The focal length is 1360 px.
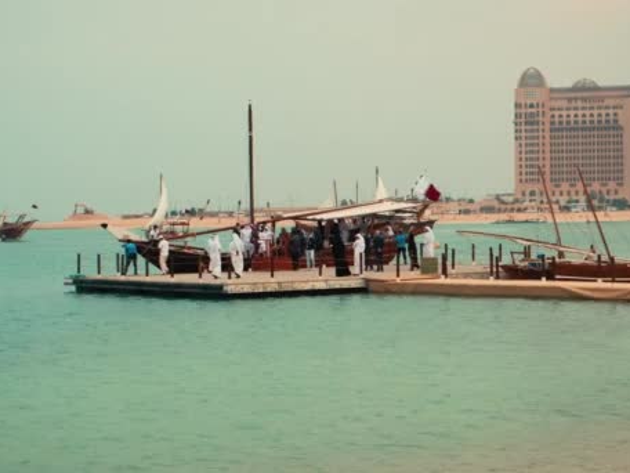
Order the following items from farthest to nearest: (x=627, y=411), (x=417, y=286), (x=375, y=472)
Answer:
(x=417, y=286)
(x=627, y=411)
(x=375, y=472)

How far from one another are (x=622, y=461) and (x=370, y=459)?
11.4 feet

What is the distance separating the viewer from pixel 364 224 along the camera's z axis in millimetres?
50522

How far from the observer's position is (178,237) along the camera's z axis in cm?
4725

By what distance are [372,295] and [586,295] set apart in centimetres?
724

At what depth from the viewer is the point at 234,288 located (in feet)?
137

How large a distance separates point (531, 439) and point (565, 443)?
58 cm

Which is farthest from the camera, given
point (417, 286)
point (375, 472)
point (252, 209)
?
point (252, 209)

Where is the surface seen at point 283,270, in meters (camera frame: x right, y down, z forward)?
(-1.10, 1.19, 48.02)

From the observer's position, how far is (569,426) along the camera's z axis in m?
21.5

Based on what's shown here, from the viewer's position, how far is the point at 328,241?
49.4 m

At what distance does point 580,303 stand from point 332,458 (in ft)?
74.1

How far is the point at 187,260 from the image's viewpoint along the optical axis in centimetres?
4960

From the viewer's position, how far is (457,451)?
19801 mm

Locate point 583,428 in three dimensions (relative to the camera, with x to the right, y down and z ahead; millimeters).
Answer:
(4180, 2978, 21302)

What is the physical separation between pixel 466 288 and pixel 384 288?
2504 mm

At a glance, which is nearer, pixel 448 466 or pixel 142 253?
pixel 448 466

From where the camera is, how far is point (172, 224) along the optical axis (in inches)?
2210

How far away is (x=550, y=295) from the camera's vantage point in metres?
39.8

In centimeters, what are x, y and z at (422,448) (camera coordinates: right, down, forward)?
(158, 313, 2012)

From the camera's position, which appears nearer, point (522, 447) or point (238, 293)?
point (522, 447)

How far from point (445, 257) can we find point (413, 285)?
242 cm
